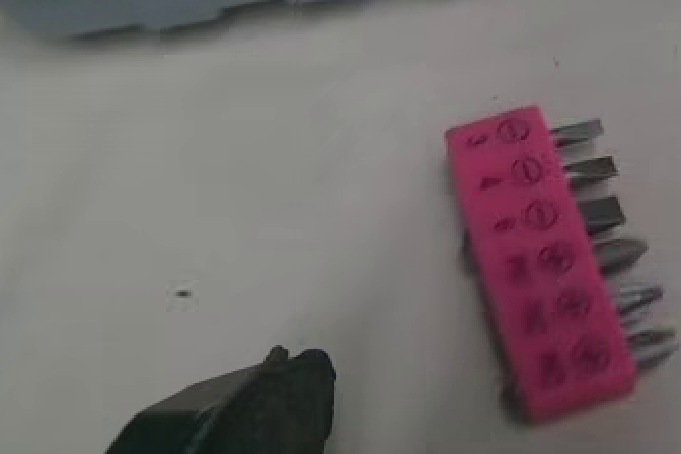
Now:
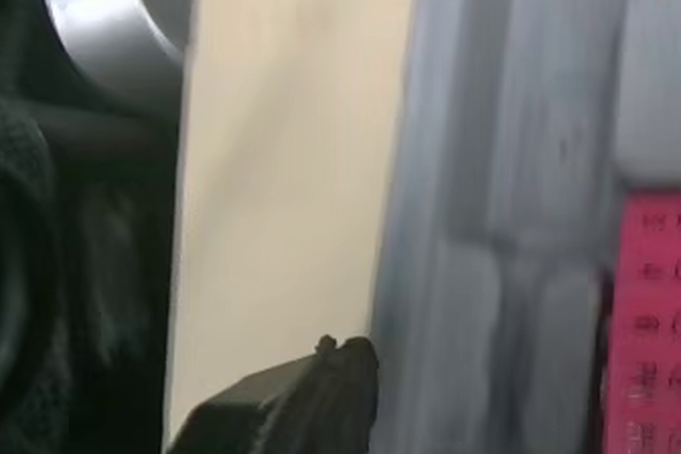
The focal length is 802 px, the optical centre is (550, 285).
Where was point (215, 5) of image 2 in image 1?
out of view
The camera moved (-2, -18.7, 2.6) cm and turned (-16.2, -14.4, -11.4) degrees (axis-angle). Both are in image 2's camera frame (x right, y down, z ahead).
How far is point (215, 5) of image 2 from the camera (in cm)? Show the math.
Match in image 1: out of view, so can't triangulate
Estimated depth ~ 15.3 cm
